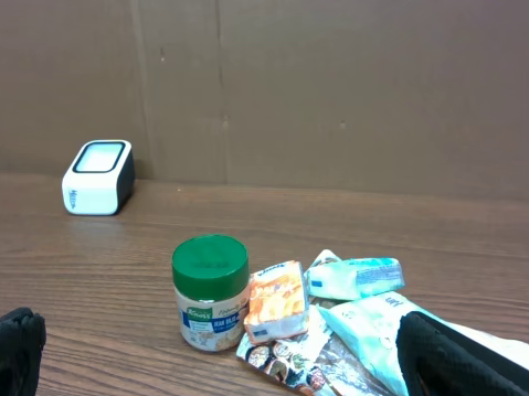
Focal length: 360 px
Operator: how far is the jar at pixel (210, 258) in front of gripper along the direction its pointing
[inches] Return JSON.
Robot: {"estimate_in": 7.0}
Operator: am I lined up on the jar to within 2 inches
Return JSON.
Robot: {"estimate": false}
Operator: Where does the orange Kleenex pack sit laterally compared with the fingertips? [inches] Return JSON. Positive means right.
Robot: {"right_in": 1.5}
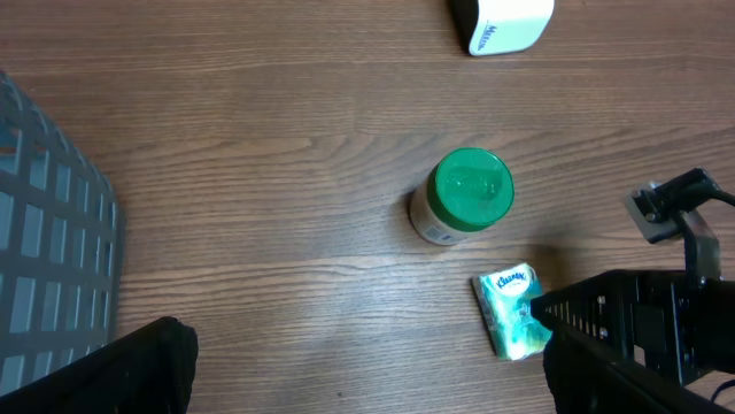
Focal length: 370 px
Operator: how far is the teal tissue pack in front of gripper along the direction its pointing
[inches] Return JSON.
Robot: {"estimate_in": 7.6}
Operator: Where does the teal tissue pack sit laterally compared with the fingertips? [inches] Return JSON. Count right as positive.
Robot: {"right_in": 4.8}
